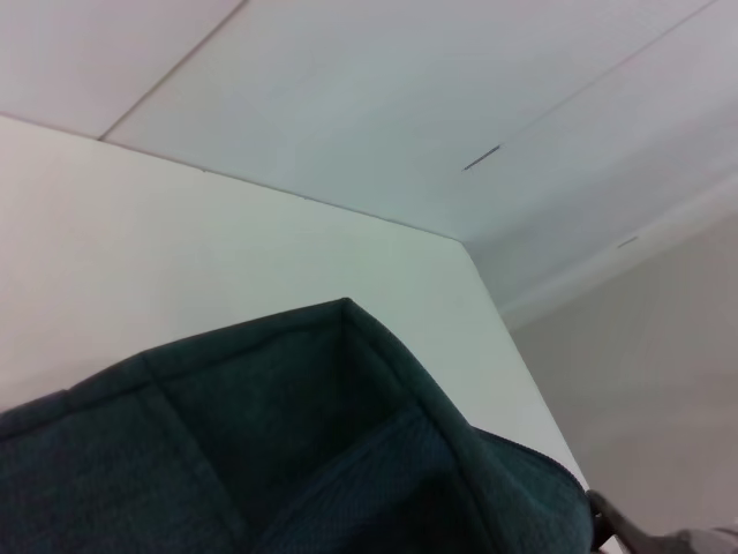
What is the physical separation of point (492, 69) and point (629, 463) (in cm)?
119.2

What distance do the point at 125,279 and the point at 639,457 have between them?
1367 millimetres

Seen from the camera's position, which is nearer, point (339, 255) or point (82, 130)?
point (82, 130)

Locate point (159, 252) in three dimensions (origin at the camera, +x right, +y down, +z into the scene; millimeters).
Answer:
(-123, -17, 431)

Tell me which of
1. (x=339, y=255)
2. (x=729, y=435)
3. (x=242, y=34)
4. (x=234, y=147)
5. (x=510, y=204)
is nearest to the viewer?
(x=242, y=34)

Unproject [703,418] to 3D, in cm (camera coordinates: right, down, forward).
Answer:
(69.9, 28.2, 144.9)

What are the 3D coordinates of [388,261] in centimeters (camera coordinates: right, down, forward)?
(2.7, -1.9, 70.6)

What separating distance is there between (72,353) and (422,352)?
0.375m

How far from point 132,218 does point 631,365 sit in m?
1.305

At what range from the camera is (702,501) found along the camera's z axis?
1.446m

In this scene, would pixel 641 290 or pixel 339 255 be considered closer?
pixel 339 255

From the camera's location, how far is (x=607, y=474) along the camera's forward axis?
1.526m

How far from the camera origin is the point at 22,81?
1.227 feet

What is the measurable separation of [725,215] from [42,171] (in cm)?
135.7

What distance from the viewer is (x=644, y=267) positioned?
1486 millimetres

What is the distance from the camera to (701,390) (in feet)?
4.755

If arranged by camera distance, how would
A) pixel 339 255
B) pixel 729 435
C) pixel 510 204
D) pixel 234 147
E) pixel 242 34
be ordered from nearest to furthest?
pixel 242 34, pixel 234 147, pixel 339 255, pixel 510 204, pixel 729 435

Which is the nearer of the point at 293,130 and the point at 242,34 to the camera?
the point at 242,34

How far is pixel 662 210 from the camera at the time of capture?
1.179 m

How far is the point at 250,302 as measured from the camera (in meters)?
0.479

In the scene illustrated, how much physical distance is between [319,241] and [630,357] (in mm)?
1096

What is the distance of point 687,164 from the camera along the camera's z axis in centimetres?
99.9

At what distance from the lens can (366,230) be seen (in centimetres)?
70.2
